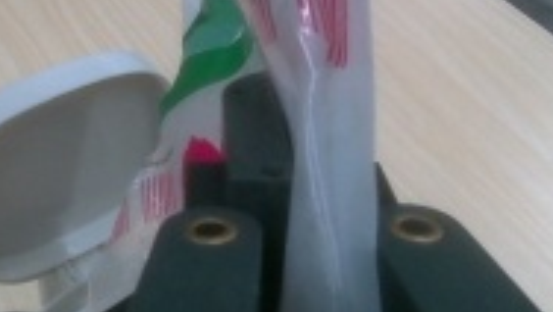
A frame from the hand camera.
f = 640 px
**Question:** What distance separates the point at column 466, row 192 from the camera? A rough figure will do. Tell me briefly.
**Answer:** Close to 410 mm.

**Question:** Tell me the distance from the camera to the point at column 107, row 195. A rough figure will do. Tell me briefly.
**Answer:** Close to 217 mm.

**Question:** If I'm looking through this camera, how far away is the point at column 448, row 281? A rough figure will do. Tell me briefly.
**Answer:** Roughly 68 mm.

